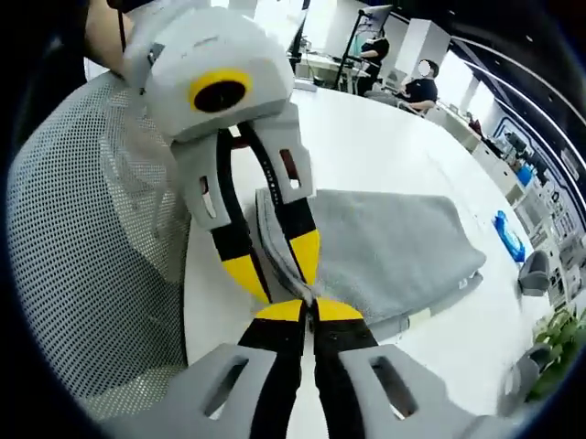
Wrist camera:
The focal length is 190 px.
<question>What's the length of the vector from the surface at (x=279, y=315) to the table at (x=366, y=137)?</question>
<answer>451 millimeters</answer>
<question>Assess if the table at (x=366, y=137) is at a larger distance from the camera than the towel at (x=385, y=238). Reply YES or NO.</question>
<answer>YES</answer>
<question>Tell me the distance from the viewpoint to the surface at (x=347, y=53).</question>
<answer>1369 millimeters</answer>
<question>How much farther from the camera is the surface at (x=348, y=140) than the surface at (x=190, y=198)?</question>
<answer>287 millimeters</answer>
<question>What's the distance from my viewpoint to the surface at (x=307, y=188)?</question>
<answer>128 millimeters</answer>
